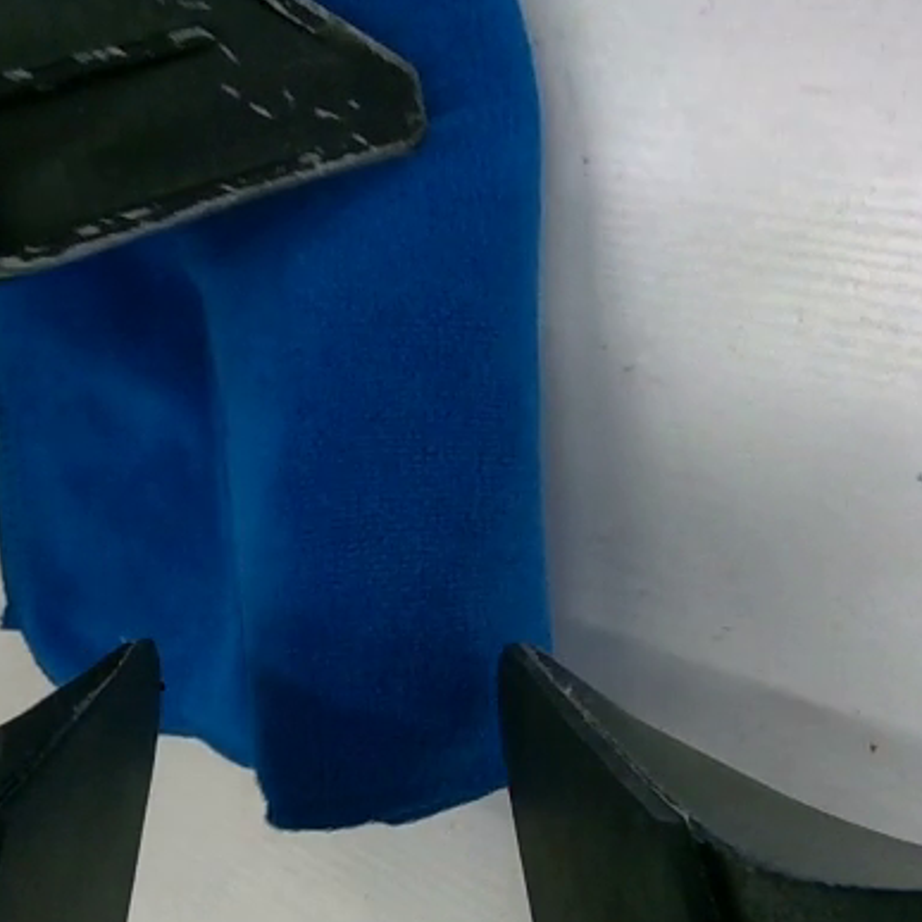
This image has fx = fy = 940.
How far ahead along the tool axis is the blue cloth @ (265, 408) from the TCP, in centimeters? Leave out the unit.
4.1

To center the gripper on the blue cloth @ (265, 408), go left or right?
left

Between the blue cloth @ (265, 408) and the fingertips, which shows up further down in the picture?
the fingertips

